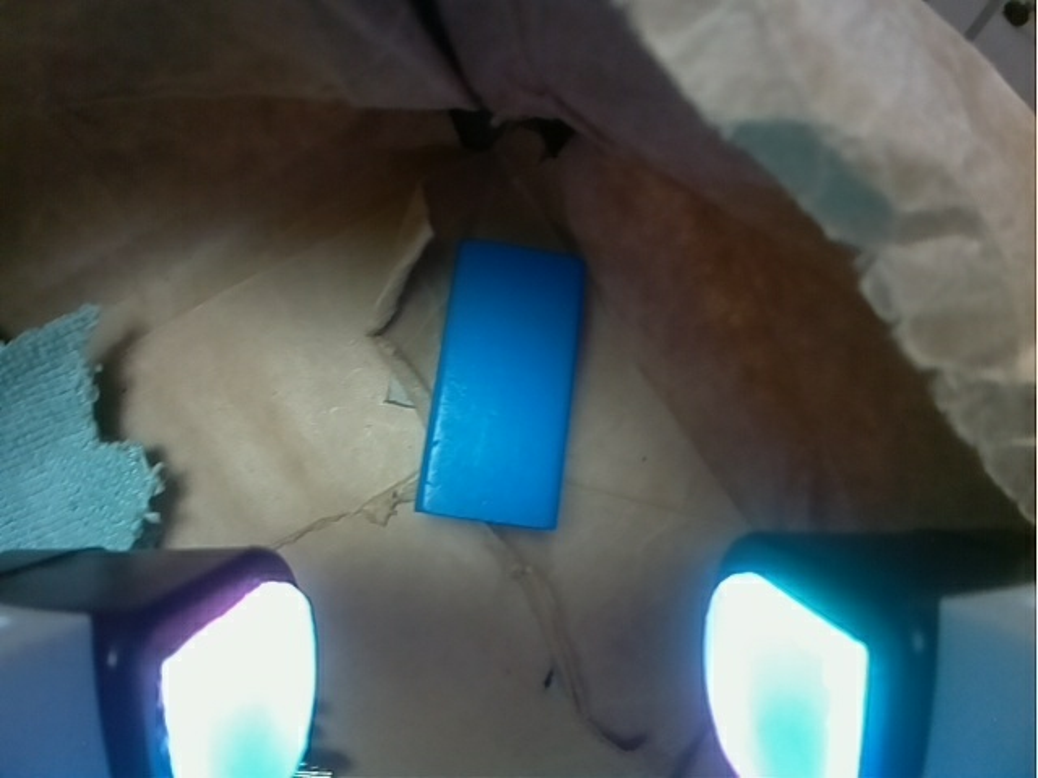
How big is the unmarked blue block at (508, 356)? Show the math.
Actual size ≈ 6.2 cm
Edges: (485, 522), (524, 249)
Size in the image = √((524 − 485)² + (522 − 249)²) = 276 px
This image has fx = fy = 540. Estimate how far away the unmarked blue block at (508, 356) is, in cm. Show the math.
Depth = focal length × actual size ÷ size in the image = 540 × 6.2 ÷ 276 = 12.1 cm
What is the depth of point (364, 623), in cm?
12.2
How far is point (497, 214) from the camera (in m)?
0.136
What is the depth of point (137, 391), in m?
0.126
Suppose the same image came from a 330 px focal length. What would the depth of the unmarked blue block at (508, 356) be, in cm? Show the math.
Depth = focal length × actual size ÷ size in the image = 330 × 6.2 ÷ 276 = 7.4 cm
